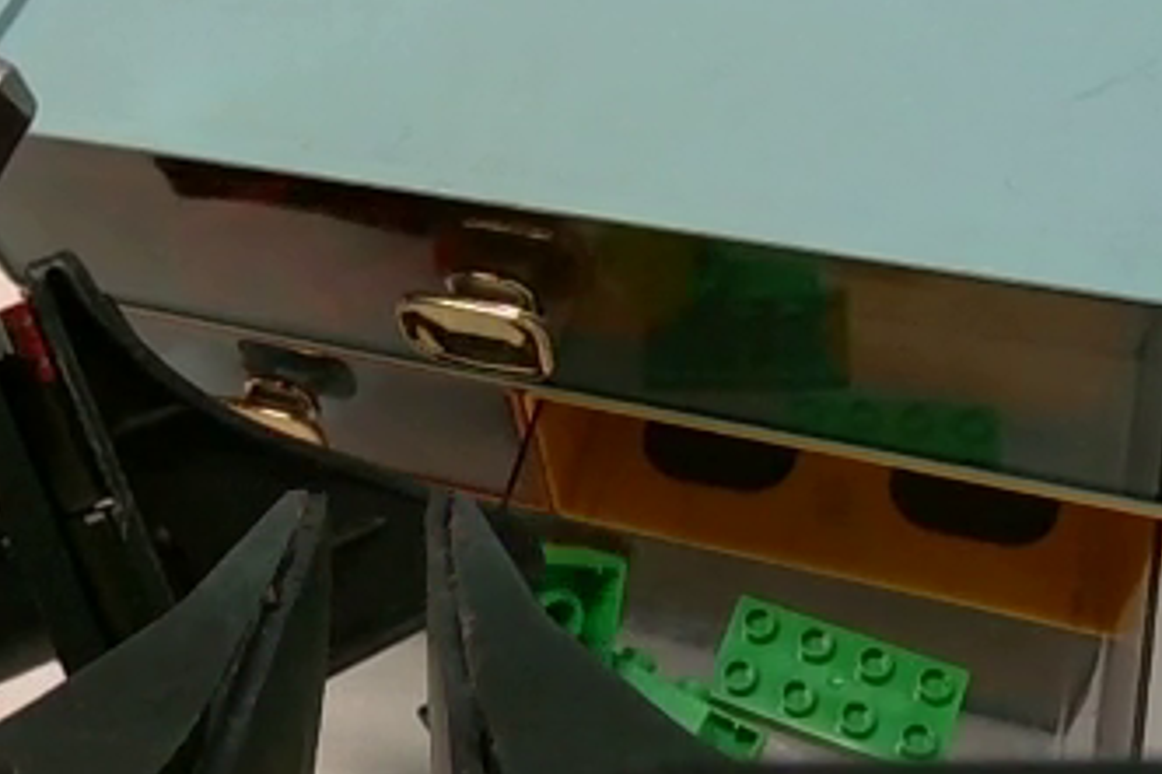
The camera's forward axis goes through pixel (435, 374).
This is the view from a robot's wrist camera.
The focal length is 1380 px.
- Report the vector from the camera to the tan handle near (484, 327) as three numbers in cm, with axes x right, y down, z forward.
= (1.2, -1.1, 33.0)
